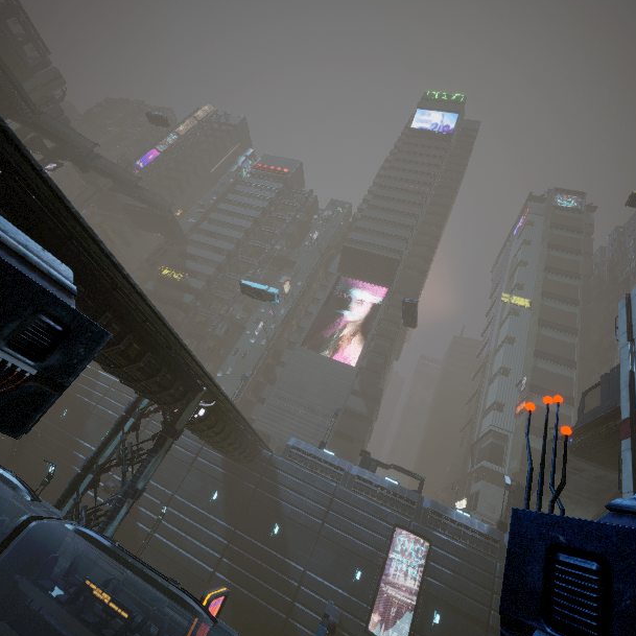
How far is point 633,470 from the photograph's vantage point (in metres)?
14.9

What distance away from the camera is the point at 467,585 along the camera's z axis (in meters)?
22.4

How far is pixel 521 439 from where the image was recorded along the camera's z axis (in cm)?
4288

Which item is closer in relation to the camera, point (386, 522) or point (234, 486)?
point (386, 522)

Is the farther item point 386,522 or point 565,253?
point 565,253

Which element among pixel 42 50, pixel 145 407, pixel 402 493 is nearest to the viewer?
pixel 145 407

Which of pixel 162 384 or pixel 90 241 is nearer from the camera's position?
pixel 90 241

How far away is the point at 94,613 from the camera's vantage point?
11.0 m

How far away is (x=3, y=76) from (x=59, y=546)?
42.5 meters

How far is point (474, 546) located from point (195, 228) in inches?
2498

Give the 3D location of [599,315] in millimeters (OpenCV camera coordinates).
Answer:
(59642, -445, 70901)

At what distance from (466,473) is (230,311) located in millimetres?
43659

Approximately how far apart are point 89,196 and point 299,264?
38.8 meters

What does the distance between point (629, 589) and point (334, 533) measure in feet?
89.5

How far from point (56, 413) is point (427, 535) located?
115ft

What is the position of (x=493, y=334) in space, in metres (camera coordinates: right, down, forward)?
(34.04, 3.24, 64.98)

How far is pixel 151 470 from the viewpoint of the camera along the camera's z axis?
1616 centimetres

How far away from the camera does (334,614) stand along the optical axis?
2010cm

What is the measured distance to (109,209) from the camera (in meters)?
66.3

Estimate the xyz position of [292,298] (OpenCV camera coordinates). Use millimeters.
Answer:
(-4076, -3198, 53853)

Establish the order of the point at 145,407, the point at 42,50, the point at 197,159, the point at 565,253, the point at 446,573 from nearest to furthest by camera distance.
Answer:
1. the point at 145,407
2. the point at 446,573
3. the point at 42,50
4. the point at 565,253
5. the point at 197,159

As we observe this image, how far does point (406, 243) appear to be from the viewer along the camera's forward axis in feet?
177

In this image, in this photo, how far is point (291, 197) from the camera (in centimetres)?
6890
